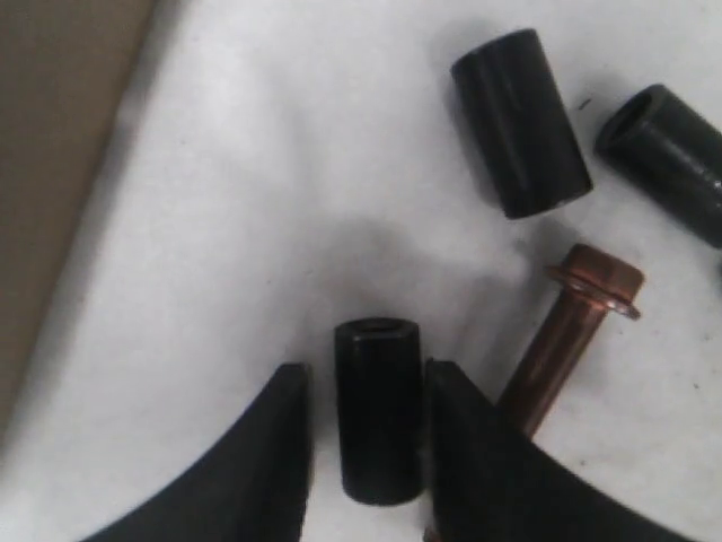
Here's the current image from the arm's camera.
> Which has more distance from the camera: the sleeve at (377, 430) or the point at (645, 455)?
The farther one is the point at (645, 455).
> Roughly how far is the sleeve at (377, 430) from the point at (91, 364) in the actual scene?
2.5 inches or so.
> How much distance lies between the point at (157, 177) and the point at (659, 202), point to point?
4.2 inches or so.
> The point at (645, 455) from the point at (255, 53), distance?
Close to 5.1 inches.
